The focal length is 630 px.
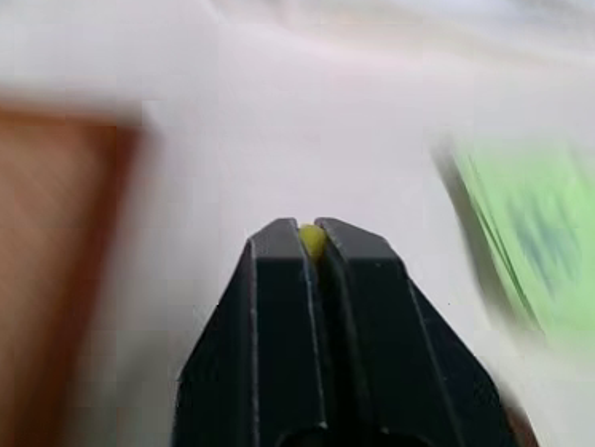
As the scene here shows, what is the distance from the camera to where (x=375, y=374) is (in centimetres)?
6.5

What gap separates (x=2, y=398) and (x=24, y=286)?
41 millimetres

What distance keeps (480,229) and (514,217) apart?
0.014 meters

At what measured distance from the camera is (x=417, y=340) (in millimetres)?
69

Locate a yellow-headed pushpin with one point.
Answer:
(313, 238)

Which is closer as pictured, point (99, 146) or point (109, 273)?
point (109, 273)

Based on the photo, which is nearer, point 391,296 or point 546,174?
point 391,296

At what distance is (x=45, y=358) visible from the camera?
18.7 cm

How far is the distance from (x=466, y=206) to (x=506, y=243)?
0.096 feet

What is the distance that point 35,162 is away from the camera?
241 millimetres

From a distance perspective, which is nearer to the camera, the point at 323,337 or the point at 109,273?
the point at 323,337

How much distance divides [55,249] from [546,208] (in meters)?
0.191

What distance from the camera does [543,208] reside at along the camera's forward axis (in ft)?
0.860

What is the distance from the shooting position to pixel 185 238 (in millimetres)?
234

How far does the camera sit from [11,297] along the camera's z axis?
0.652 feet

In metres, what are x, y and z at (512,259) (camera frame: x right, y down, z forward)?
(0.078, 0.013, 0.244)

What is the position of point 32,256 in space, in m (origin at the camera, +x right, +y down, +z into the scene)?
(-0.093, 0.012, 0.211)

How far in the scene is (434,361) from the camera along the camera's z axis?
68 millimetres
